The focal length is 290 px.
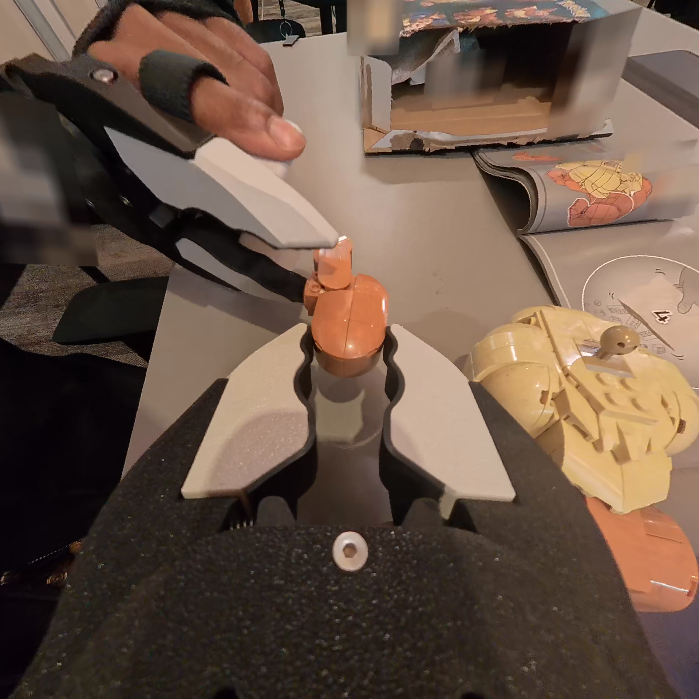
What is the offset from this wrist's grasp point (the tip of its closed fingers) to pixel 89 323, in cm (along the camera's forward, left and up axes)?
(23.2, 33.3, 2.4)

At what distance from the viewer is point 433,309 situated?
0.736 ft

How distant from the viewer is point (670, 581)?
0.285 feet

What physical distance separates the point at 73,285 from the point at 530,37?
182.2 centimetres

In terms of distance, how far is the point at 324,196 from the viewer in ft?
0.998

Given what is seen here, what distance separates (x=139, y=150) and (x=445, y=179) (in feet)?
0.935

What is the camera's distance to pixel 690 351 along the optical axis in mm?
192

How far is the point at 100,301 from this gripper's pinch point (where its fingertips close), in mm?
416

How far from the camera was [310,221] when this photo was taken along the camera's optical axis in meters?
0.112

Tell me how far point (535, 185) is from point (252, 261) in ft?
0.737

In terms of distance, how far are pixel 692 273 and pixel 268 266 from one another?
0.307 meters

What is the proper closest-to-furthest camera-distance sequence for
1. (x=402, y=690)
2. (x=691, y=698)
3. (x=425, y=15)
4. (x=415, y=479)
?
(x=402, y=690), (x=415, y=479), (x=691, y=698), (x=425, y=15)

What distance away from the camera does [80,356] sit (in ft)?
1.048

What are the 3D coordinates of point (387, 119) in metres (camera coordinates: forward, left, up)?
(0.336, -0.044, 0.264)

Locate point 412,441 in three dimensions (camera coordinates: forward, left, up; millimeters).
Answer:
(74, -16, -23)

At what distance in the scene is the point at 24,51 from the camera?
1911 millimetres

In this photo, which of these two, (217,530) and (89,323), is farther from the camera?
(89,323)

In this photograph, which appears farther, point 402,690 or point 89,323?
point 89,323

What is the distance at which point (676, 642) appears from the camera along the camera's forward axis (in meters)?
0.128

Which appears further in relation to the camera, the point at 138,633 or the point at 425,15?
the point at 425,15

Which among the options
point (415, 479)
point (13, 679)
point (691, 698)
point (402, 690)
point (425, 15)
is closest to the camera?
point (402, 690)

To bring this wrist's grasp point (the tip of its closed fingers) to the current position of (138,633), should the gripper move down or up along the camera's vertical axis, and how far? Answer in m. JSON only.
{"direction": "down", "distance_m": 0.049}

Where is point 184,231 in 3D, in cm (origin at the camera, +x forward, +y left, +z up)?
(15.6, 8.8, 6.3)

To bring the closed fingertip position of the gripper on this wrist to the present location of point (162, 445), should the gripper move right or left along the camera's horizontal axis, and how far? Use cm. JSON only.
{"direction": "left", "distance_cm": 4.5}

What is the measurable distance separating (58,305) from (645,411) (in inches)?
73.40

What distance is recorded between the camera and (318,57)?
0.499 m

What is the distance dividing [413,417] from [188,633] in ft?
0.198
